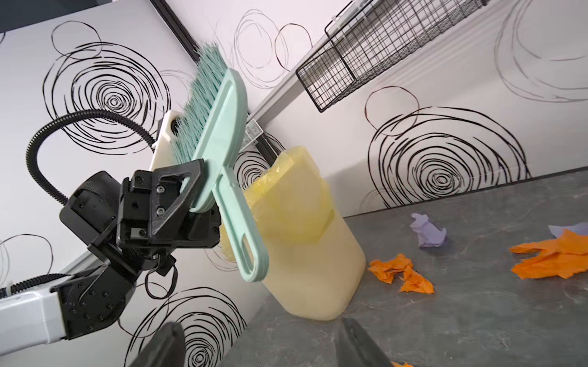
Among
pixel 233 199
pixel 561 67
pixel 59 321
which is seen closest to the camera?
pixel 233 199

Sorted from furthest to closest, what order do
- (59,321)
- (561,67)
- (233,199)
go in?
(561,67)
(59,321)
(233,199)

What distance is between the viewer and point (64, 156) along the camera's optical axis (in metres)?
0.607

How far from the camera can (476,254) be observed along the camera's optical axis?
18.46 inches

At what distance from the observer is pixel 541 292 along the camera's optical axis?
0.369m

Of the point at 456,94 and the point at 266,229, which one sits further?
the point at 456,94

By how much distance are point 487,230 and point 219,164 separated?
487mm

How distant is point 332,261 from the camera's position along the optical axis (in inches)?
21.00

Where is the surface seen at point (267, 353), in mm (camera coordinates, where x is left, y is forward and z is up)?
(61, 571, -336)

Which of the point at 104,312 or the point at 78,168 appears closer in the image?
the point at 104,312

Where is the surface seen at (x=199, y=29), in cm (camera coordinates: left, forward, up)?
(30.8, 83.2, 46.7)

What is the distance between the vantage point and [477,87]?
54.4cm

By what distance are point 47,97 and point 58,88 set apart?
0.036 metres

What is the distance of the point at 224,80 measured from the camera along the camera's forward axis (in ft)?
0.660

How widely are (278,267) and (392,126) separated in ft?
1.367

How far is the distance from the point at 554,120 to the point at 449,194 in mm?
222

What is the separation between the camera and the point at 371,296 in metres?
0.530

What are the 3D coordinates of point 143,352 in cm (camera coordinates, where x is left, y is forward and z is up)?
(4.3, 7.2, -4.5)

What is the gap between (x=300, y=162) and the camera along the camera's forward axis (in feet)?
1.742

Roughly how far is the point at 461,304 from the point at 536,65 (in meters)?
0.374

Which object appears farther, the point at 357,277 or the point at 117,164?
the point at 117,164

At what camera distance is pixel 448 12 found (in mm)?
496

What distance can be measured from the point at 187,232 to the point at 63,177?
1.941 feet
